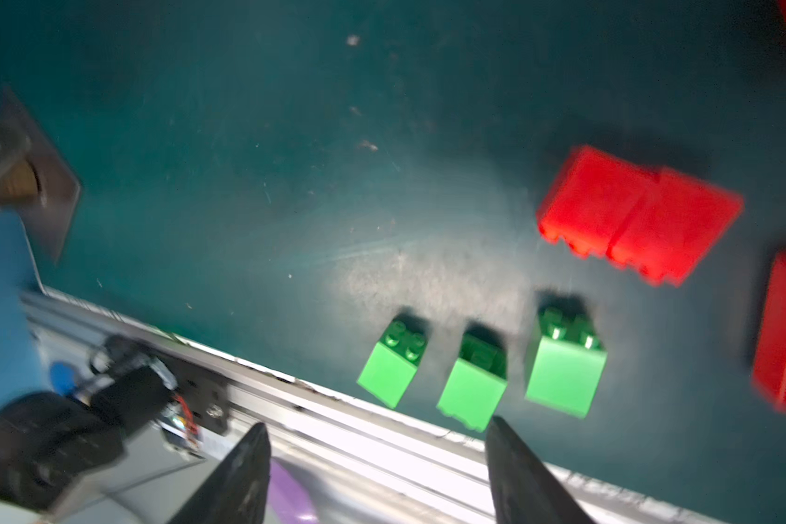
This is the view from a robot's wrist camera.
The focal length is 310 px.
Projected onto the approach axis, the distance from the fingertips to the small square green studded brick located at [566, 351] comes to 3 in.
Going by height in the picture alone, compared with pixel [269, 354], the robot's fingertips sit lower.
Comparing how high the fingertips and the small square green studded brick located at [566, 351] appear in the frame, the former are lower.
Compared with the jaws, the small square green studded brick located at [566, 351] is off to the right.
